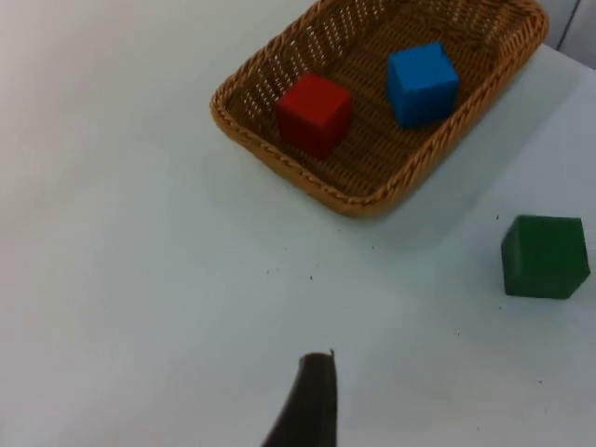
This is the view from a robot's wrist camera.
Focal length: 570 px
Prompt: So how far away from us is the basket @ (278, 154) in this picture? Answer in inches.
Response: 19

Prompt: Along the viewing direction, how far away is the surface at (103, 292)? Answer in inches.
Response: 19

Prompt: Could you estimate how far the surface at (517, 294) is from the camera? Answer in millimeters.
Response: 465

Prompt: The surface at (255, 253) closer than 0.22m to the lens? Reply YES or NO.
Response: NO.

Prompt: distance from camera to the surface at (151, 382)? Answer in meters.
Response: 0.45

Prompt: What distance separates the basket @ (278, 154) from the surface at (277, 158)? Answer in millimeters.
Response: 4

